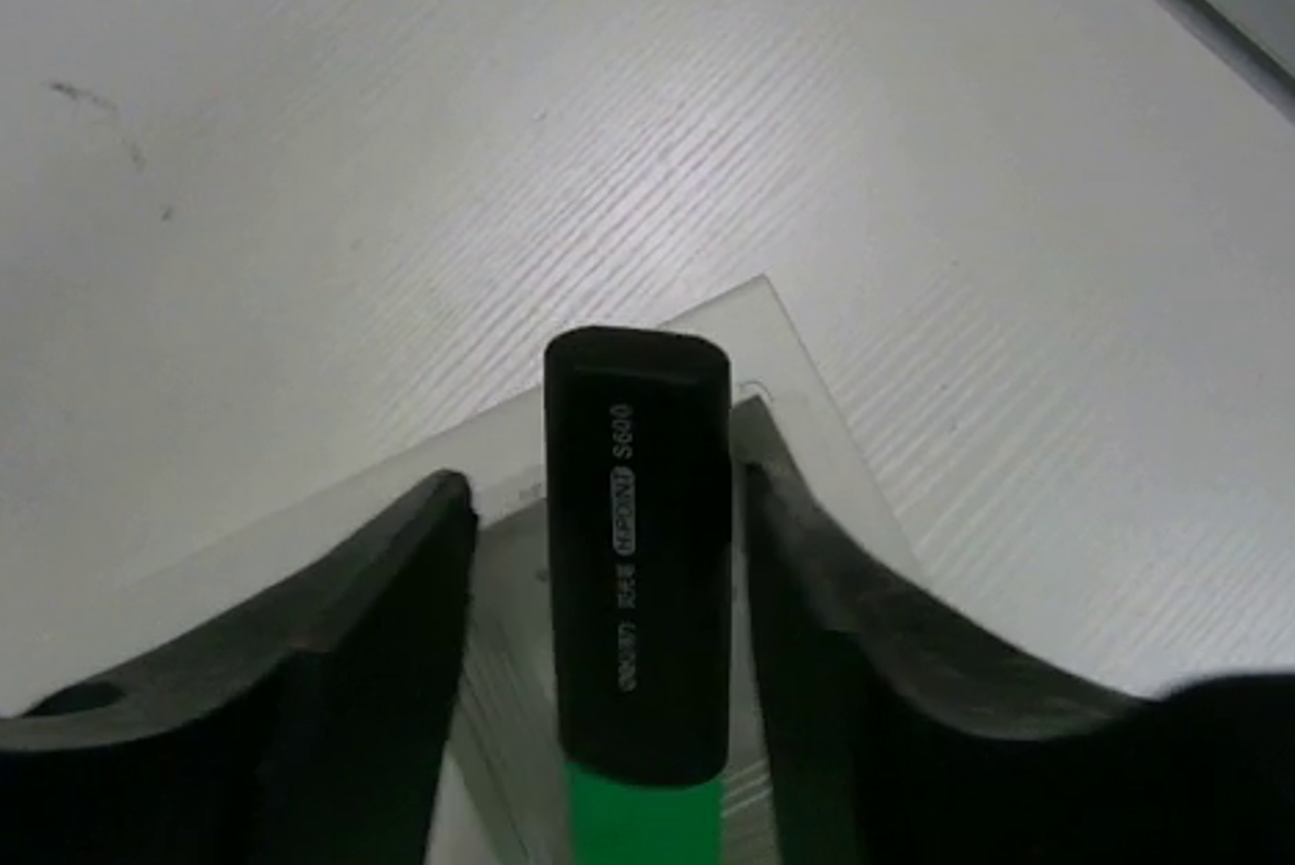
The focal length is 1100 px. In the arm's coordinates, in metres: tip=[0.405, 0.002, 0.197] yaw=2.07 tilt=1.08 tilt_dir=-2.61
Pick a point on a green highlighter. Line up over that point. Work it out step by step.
Green highlighter: pixel (636, 399)
Spot straight below the gripper: (607, 491)
Error right in the picture: about 0.004 m
Error up in the picture: about 0.010 m
Picture right, in the arm's axes = (cos(yaw), sin(yaw)) = (cos(2.07), sin(2.07)) = (-0.479, 0.878)
Picture up, in the arm's axes = (-sin(yaw), cos(yaw)) = (-0.878, -0.479)
Move = error right * picture right + error up * picture up = 0.004 * (-0.479, 0.878) + 0.010 * (-0.878, -0.479) = (-0.011, -0.001) m
Goal = tip + move = (0.405, 0.002) + (-0.011, -0.001) = (0.394, 0.001) m
Length of the move = sqrt((-0.011)^2 + (-0.001)^2) = 0.011 m
Lined up before moving (within 0.02 m)? 0.011 < 0.02, so yes
